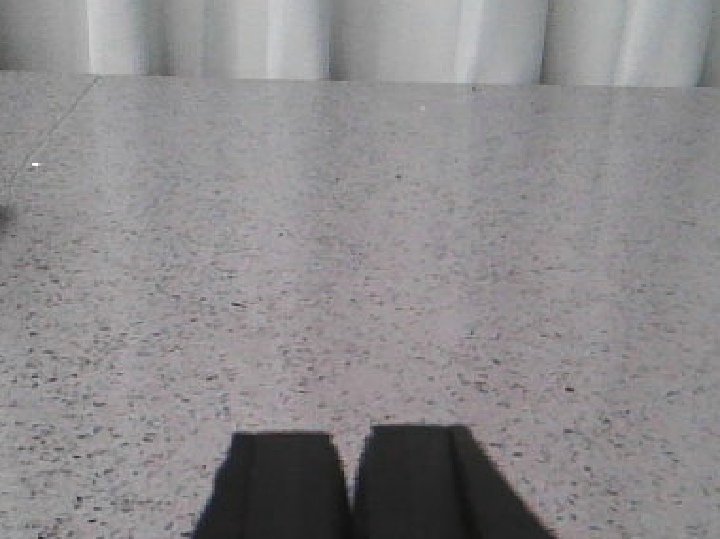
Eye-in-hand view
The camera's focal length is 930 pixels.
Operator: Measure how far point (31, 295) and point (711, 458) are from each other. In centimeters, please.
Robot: roughly 24.7cm
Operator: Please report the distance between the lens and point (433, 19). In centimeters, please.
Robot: It's roughly 70.1cm from the lens.
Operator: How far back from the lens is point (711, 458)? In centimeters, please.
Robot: Depth: 28.5cm.
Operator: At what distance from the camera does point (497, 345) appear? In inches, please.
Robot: 13.4in from the camera.
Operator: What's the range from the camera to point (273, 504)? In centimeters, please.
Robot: It's 9.1cm away.
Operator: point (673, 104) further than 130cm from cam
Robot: No.
